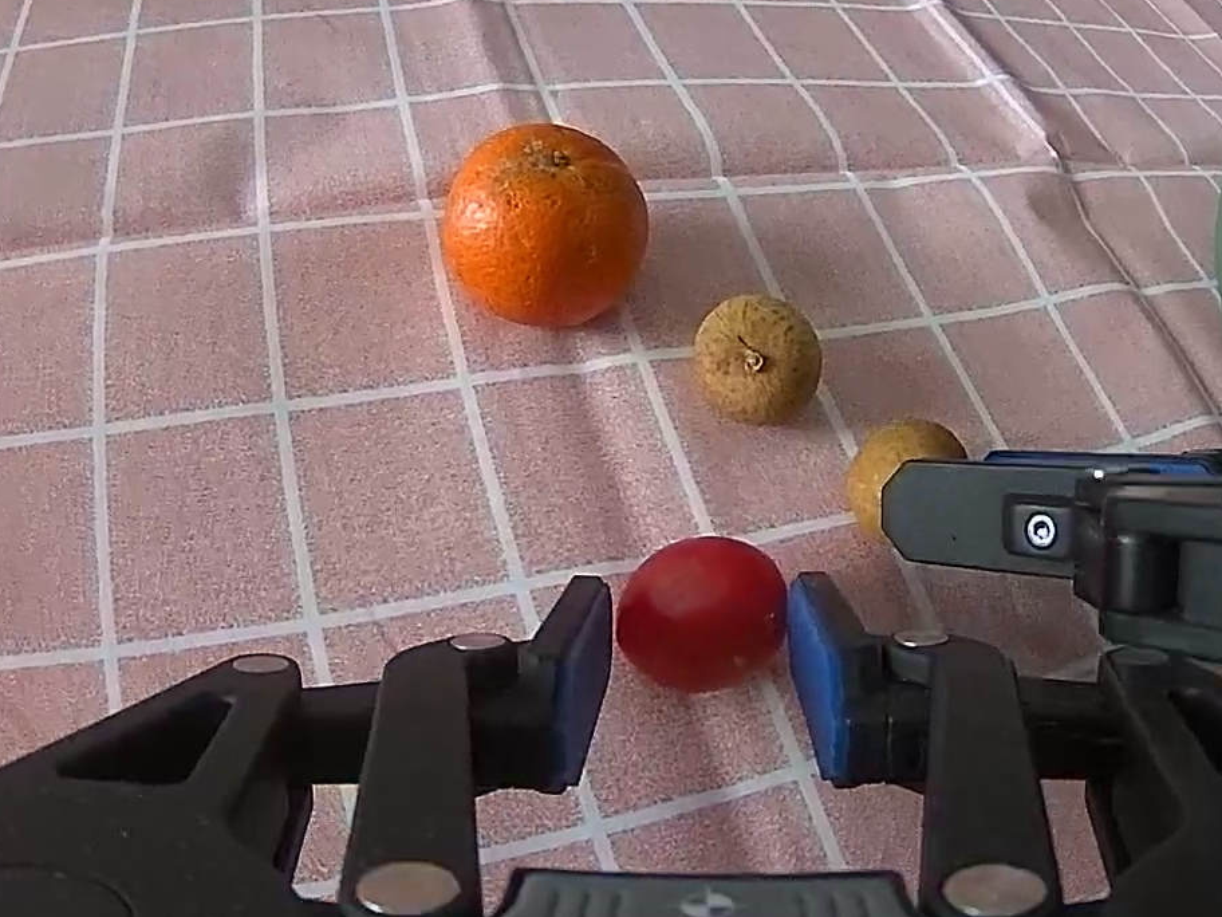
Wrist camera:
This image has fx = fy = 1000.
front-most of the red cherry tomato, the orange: The red cherry tomato
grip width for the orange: 0.04 meters
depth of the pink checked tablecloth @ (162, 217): 0.21 meters
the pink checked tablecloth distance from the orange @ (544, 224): 0.10 meters
